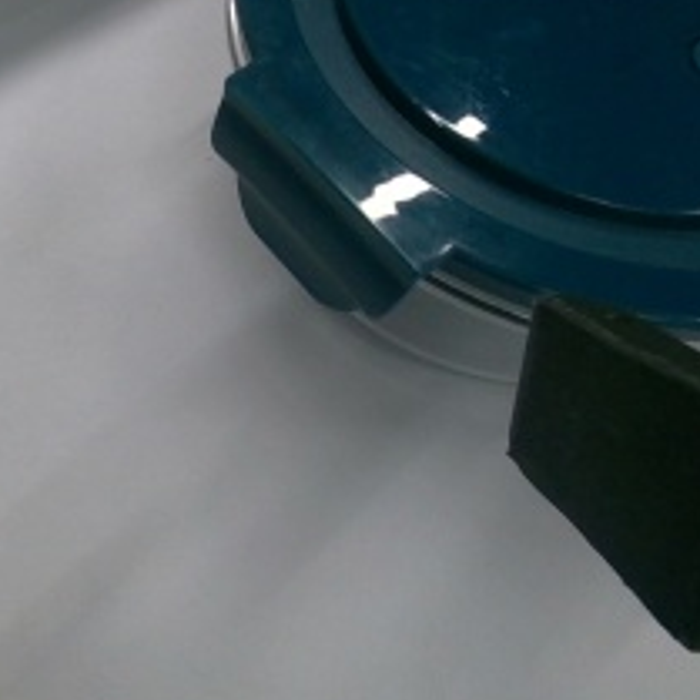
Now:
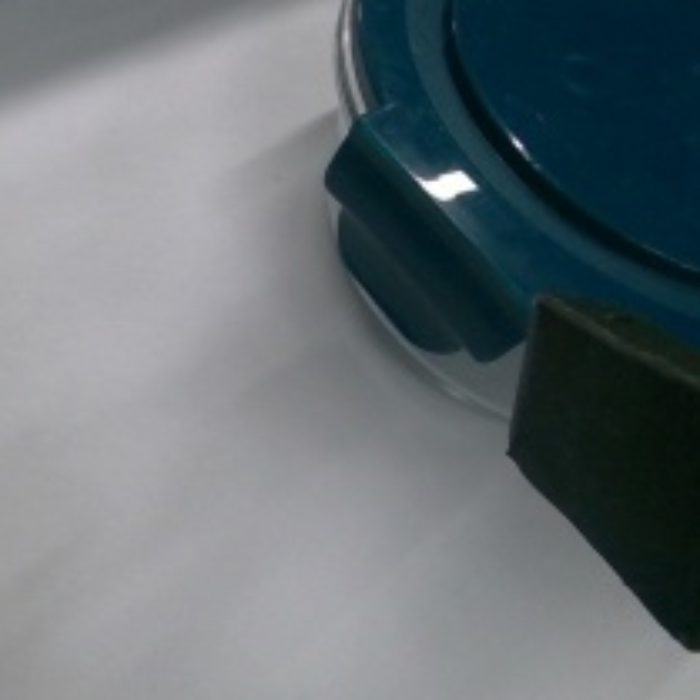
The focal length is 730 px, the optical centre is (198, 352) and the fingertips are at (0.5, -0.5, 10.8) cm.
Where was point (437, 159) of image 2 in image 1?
[311, 111]
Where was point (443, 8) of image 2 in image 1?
out of view
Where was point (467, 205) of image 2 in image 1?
[347, 160]
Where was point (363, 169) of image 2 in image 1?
[242, 129]
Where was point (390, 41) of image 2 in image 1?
out of view
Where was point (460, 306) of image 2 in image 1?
[347, 262]
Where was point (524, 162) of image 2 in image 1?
[414, 107]
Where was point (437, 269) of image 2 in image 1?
[326, 231]
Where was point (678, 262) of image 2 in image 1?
[600, 201]
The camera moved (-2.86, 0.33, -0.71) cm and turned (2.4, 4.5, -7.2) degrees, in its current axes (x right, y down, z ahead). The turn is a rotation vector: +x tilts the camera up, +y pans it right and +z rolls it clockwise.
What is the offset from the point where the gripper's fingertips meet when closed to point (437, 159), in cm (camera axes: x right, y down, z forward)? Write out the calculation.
In image 1: (311, 111)
Lens distortion: small
Corrected for the turn = (311, 111) rotated by (-2.4, -4.5, 7.2) degrees = (279, 159)
Shift in x = 279 - 437 = -158 px
Pixels from centre = 279 - 198 = 81 px
Depth = (focal length * move right - pixels from centre * move ahead) / shift = (730 * (-2.86) - 81 * (-0.71)) / (-158) = (-2087.8 - (-57.51)) / (-158) = -2030.29 / (-158) = 12.8 cm
Right of the camera = (x - centre x) * depth / focal length = (437 - 198) * 12.8 / 730 = 4.2 cm
Down from the camera = (y - centre y) * depth / focal length = (159 - 352) * 12.8 / 730 = -3.4 cm
From the fingertips = (right, down, depth) - fingertips = (4.2, -3.4, 12.8) - (0.5, -0.5, 10.8) = (3.7, -2.9, 2.0) cm
Would closing now pinch that exact spot? no
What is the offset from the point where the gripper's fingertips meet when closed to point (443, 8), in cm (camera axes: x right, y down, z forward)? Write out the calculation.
In image 1: out of view, so can't triangulate
Estimated depth ≈ 15.0 cm
Right of the camera = (x - centre x) * depth / focal length = (443 - 198) * 15.0 / 730 = 5.0 cm
Down from the camera = (y - centre y) * depth / focal length = (8 - 352) * 15.0 / 730 = -7.1 cm
From the fingertips = (right, down, depth) - fingertips = (5.0, -7.1, 15.0) - (0.5, -0.5, 10.8) = (4.5, -6.6, 4.2) cm
Would closing now pinch that exact spot? no
